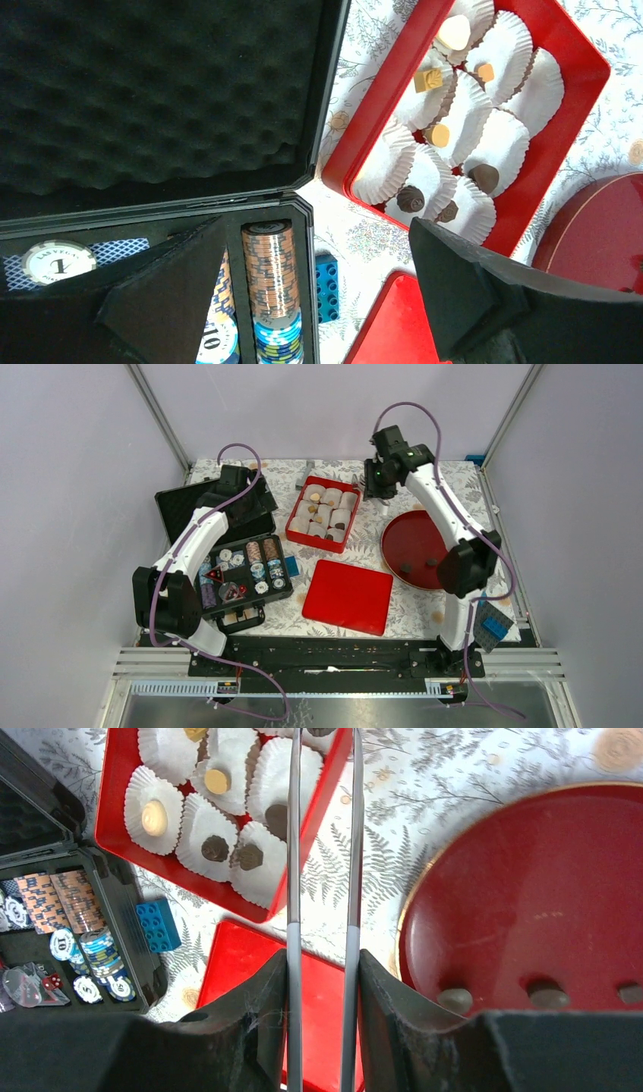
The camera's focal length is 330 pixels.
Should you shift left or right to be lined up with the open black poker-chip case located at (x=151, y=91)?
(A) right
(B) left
B
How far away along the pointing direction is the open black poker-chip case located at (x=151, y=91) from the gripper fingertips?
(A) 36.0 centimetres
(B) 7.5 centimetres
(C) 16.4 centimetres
B
